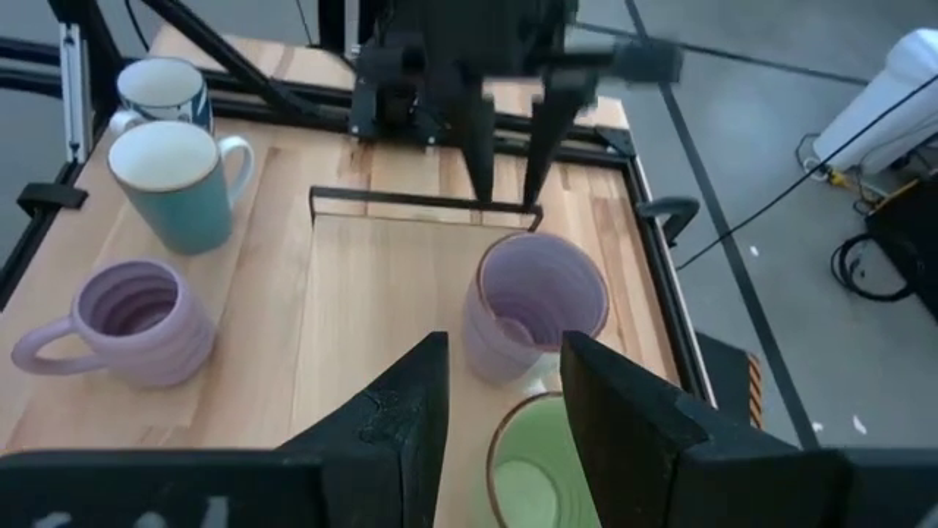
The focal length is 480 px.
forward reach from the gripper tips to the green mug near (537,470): 16.2 cm
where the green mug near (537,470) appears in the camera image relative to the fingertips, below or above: below
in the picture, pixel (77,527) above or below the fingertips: below
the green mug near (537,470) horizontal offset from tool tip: right by 3.9 cm
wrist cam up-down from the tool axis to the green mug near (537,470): down by 18.8 cm
